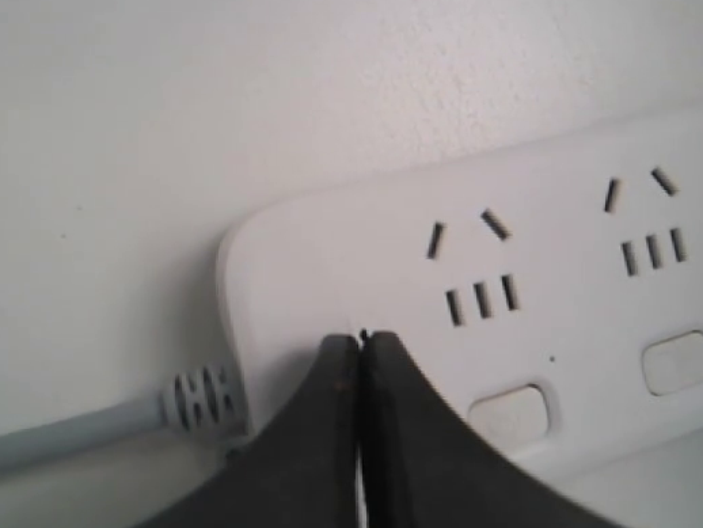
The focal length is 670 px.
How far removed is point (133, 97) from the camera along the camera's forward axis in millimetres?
145

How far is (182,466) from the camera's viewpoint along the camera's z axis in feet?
0.484

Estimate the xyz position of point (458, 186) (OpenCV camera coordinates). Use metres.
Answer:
(0.022, -0.016, 0.136)

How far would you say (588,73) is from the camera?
6.76 inches

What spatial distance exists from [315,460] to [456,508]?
1.8 centimetres

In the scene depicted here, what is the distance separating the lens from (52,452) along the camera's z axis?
0.137 meters

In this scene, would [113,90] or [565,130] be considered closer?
[113,90]

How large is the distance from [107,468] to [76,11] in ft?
0.319

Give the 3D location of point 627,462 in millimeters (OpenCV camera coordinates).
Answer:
(71, 51, 176)

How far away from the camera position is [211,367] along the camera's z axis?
0.134m

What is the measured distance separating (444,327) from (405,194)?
0.091 feet

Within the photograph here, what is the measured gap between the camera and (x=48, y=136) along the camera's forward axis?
140mm

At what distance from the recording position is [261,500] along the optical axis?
0.067m

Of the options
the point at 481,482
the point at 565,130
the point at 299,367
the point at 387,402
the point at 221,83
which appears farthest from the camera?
the point at 565,130

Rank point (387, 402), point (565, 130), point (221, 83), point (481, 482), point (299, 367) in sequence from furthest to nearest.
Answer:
1. point (565, 130)
2. point (221, 83)
3. point (299, 367)
4. point (387, 402)
5. point (481, 482)

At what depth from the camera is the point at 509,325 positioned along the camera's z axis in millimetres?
137

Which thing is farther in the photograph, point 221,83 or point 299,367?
point 221,83

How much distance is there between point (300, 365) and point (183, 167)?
53mm

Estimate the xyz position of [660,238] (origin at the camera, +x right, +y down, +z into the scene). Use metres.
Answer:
(0.067, -0.006, 0.147)

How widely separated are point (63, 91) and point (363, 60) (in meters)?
0.067

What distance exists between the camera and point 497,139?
165 mm

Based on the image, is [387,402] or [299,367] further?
[299,367]

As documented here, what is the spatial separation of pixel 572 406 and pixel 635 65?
9.3 centimetres
